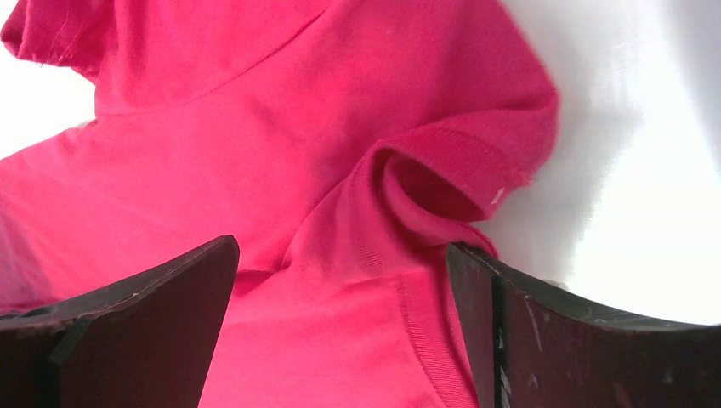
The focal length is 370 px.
How far in front of the end effector tip, along its axis, is the t-shirt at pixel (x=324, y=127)? About 4.6 cm
What's the horizontal offset of the t-shirt from the tool tip in this view? 0.8 cm left
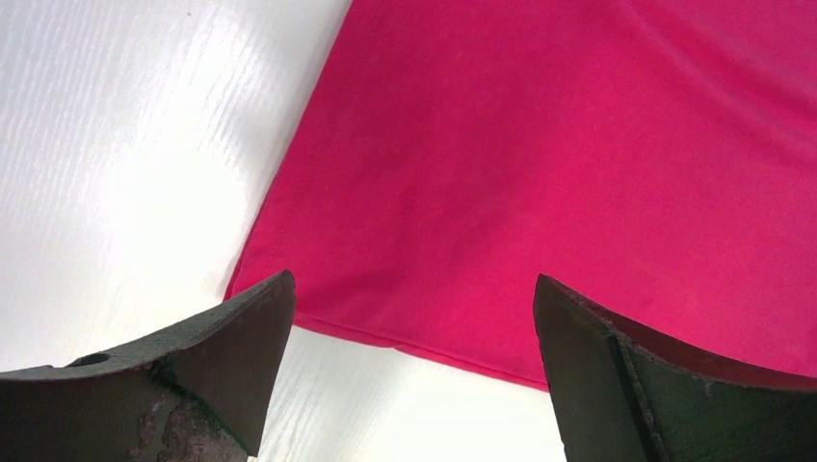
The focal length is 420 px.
How far in front of the end effector tip, along its axis, is the pink cloth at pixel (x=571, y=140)? About 11.1 cm
What's the horizontal offset of the pink cloth from the tool tip in this view? 9.0 cm right
